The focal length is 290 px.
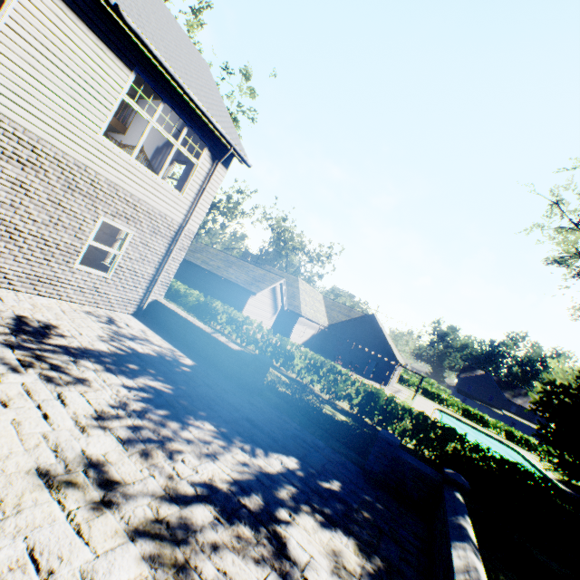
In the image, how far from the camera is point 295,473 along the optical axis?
5.03 metres

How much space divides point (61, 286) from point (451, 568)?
31.9ft

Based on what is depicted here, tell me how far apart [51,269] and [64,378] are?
440cm

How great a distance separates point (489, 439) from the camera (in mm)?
38812

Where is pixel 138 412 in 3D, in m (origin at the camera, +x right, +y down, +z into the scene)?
(-2.40, 1.94, 4.59)

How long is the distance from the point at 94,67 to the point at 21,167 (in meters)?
2.86

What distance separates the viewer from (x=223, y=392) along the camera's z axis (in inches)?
275

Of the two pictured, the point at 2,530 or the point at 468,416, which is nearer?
the point at 2,530

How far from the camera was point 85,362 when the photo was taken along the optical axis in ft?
17.4

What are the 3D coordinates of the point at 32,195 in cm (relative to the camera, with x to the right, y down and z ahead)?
(-595, -218, 669)

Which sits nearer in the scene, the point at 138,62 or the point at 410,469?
the point at 410,469

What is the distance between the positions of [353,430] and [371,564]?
8532 mm

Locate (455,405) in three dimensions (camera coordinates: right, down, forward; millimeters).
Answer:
(27197, 19000, 47688)

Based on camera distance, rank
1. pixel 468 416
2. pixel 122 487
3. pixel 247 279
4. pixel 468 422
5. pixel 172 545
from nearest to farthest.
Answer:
pixel 172 545, pixel 122 487, pixel 247 279, pixel 468 422, pixel 468 416

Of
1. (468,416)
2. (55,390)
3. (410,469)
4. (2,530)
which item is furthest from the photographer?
(468,416)

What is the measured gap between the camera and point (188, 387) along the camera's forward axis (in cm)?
636

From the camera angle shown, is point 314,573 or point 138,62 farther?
point 138,62

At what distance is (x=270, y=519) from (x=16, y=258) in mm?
7893

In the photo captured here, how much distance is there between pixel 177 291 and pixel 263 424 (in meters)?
18.1

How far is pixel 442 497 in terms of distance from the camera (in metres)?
5.28

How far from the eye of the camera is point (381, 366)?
36.6m

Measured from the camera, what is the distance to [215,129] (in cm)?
950

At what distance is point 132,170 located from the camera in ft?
27.0
